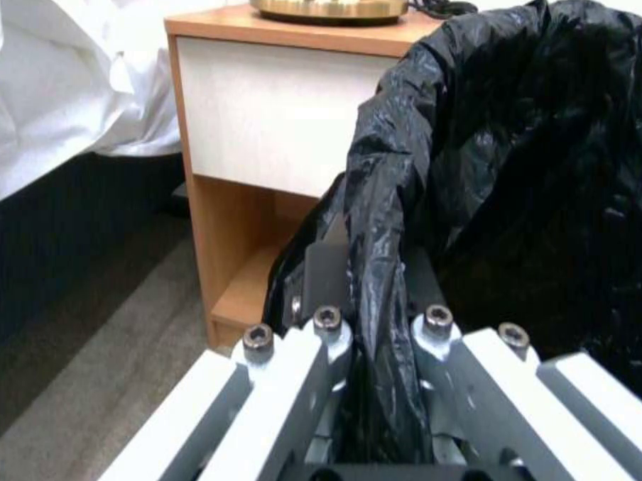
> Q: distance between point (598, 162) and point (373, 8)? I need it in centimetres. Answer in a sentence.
Measured point to point, point (598, 162) and point (373, 8) are 33.6 cm apart.
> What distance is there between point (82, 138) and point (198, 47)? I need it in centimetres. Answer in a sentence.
A string stretched from point (82, 138) to point (198, 47) would measure 16.2 cm.
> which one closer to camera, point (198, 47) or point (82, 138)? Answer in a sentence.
In the depth comparison of point (198, 47) and point (82, 138), the closer one is point (82, 138).
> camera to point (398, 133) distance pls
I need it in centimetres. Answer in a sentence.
The estimated depth of point (398, 133) from the camera is 12.9 cm.
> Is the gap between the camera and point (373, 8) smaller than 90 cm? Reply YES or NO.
YES.
